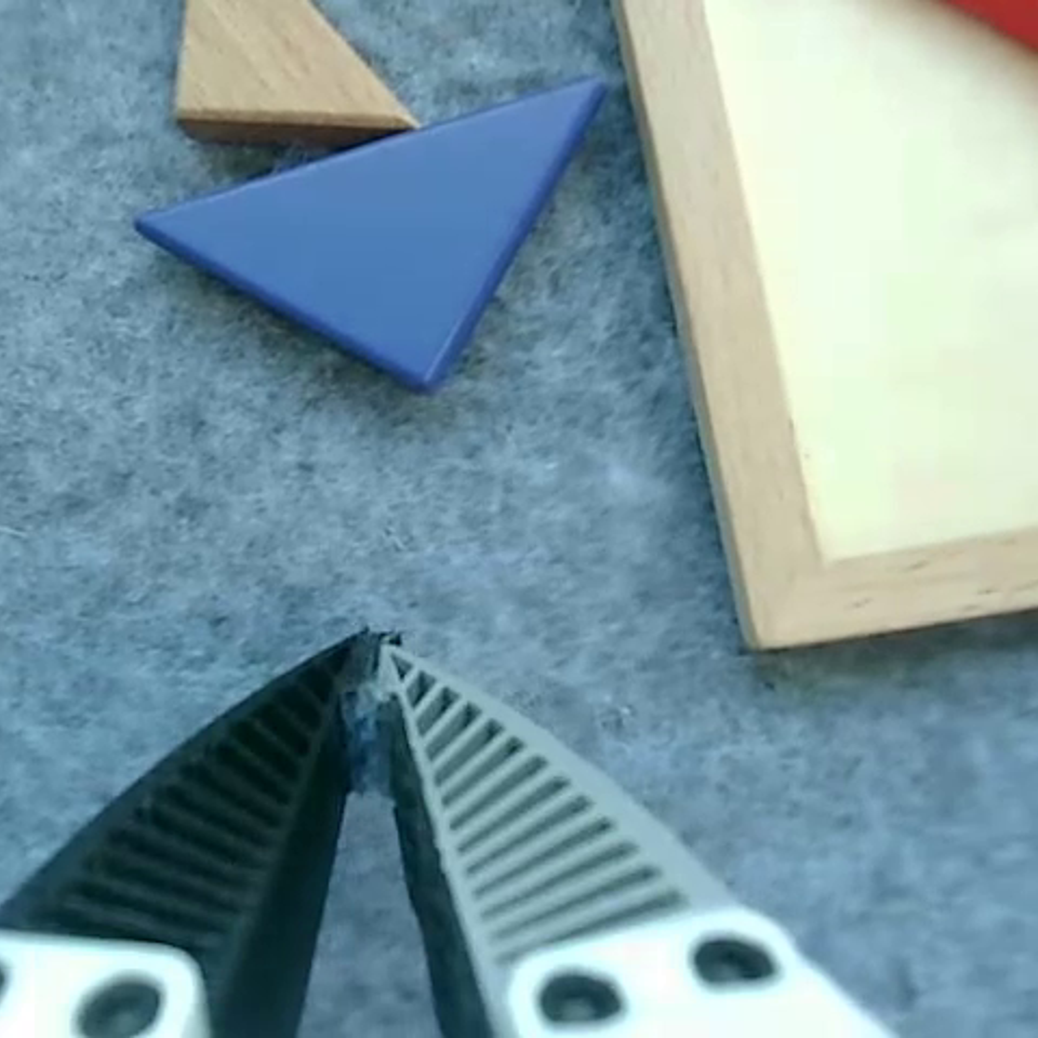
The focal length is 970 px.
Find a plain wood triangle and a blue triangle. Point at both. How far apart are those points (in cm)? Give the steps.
Plain wood triangle: pixel (269, 74), depth ~ 13.1 cm
Blue triangle: pixel (383, 243), depth ~ 12.7 cm
Difference in the image plane ~ 2.8 cm
Depth difference = 13.1 - 12.7 = 0.4 cm
Total distance = sqrt(difference in the image plane**2 + depth difference**2) = sqrt(2.8**2 + 0.4**2) = 2.8 cm
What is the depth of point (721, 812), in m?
0.127
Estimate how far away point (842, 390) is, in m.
0.125
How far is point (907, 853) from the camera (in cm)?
12.4
